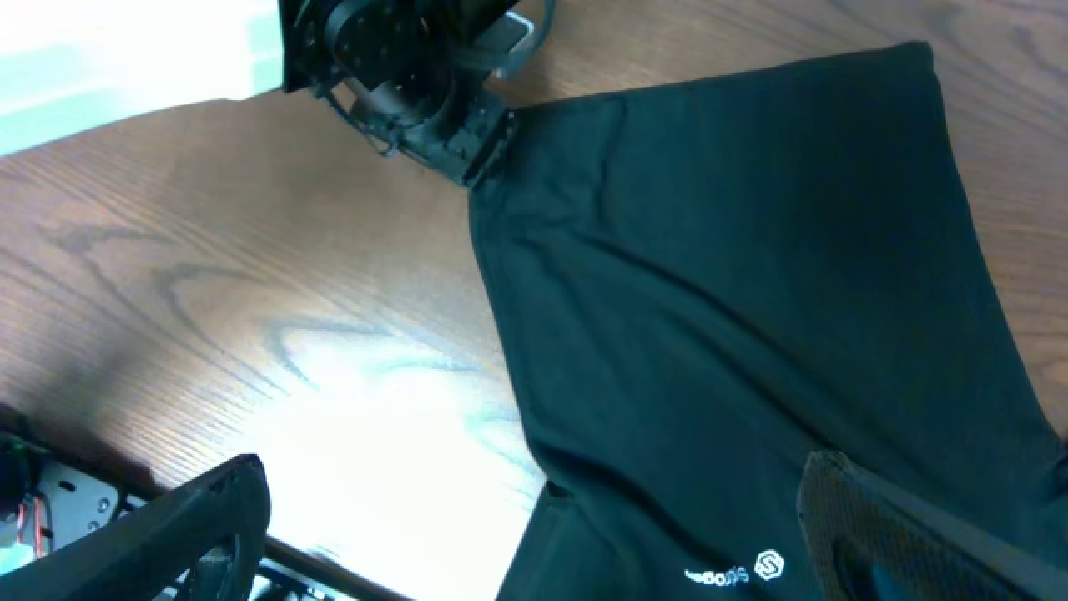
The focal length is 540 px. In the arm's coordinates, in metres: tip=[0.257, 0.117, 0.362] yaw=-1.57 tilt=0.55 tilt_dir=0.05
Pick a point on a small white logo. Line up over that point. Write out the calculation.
Small white logo: pixel (770, 566)
Spot straight below the gripper: (543, 390)
Offset right in the image ~ 0.186 m
Offset up in the image ~ -0.142 m
Image right, in the arm's axes = (cos(yaw), sin(yaw)) = (cos(-1.57), sin(-1.57)) = (0.001, -1.000)
Image up, in the arm's axes = (-sin(yaw), cos(yaw)) = (1.000, 0.001)
Move = offset right * image right + offset up * image up = 0.186 * (0.001, -1.000) + (-0.142) * (1.000, 0.001) = (-0.142, -0.186) m
New position = tip + move = (0.257, 0.117) + (-0.142, -0.186) = (0.115, -0.069) m
Length of the move = sqrt((-0.142)**2 + (-0.186)**2) = 0.234 m
Already lined up (within 0.02 m)? 0.234 >= 0.02, so no
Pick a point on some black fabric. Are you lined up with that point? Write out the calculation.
Black fabric: pixel (746, 309)
Spot straight below the gripper: (543, 390)
Offset right in the image ~ 0.175 m
Offset up in the image ~ 0.071 m
Image right, in the arm's axes = (cos(yaw), sin(yaw)) = (cos(-1.57), sin(-1.57)) = (0.001, -1.000)
Image up, in the arm's axes = (-sin(yaw), cos(yaw)) = (1.000, 0.001)
Move = offset right * image right + offset up * image up = 0.175 * (0.001, -1.000) + 0.071 * (1.000, 0.001) = (0.071, -0.175) m
New position = tip + move = (0.257, 0.117) + (0.071, -0.175) = (0.328, -0.058) m
Length of the move = sqrt(0.071**2 + (-0.175)**2) = 0.189 m
Lined up (within 0.02 m)? 0.189 >= 0.02, so no
